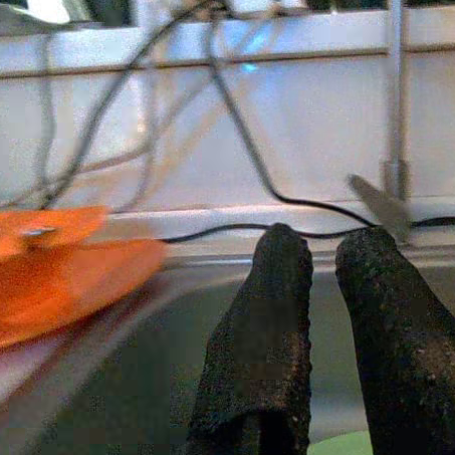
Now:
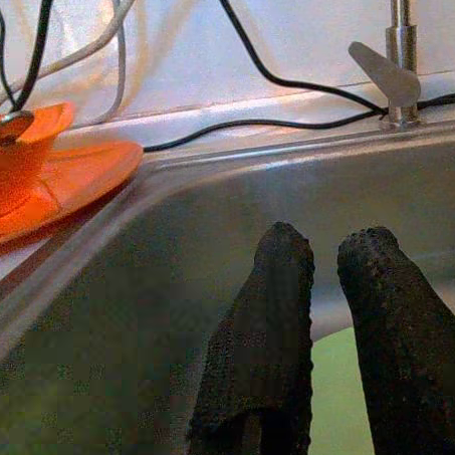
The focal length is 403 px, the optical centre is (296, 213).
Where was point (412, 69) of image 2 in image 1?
[404, 199]
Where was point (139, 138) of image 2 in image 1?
[152, 230]
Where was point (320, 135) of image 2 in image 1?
[320, 246]
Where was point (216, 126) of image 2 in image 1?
[225, 226]
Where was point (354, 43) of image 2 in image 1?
[353, 176]
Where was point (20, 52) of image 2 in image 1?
[64, 149]
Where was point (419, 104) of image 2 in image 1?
[409, 225]
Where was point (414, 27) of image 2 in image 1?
[407, 162]
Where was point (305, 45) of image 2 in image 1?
[311, 164]
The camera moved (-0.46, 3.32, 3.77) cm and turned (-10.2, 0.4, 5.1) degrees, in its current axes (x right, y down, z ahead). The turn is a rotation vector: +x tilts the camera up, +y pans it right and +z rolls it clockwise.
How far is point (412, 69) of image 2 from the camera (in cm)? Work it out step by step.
Match in image 1: (404, 199)
Lens distortion: small
With the camera's turn undone = (404, 199) rotated by (10.2, -0.4, -5.1) degrees = (399, 116)
Parallax in y = 116 - 69 = 47 px
Pixels from centre = 116 - 213 = -97 px
Depth = (focal length × move down - pixels from centre × move ahead) / parallax = (403 × 3.32 - (-97) × 3.77) / 47 = (1337.96 - (-365.69)) / 47 = 1703.65 / 47 = 36.2 cm
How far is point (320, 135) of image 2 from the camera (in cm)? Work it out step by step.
Match in image 1: (320, 246)
Lens distortion: small
With the camera's turn undone = (320, 246) rotated by (10.2, -0.4, -5.1) degrees = (317, 172)
Parallax in y = 172 - 135 = 37 px
Pixels from centre = 172 - 213 = -41 px
Depth = (focal length × move down - pixels from centre × move ahead) / parallax = (403 × 3.32 - (-41) × 3.77) / 37 = (1337.96 - (-154.57)) / 37 = 1492.53 / 37 = 40.3 cm
